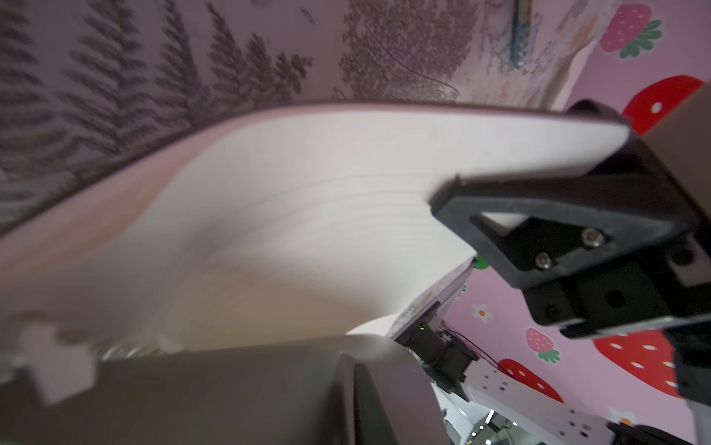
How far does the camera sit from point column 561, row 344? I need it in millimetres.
609 millimetres.
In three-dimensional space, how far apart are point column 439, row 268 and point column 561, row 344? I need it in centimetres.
It comes to 70.9 centimetres.
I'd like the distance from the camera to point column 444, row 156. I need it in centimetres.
It's 8.2 centimetres away.
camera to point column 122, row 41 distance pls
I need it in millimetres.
The depth is 64 millimetres.
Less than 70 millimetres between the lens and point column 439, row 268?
No
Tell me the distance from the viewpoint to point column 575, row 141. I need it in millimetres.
Roughly 87 millimetres.
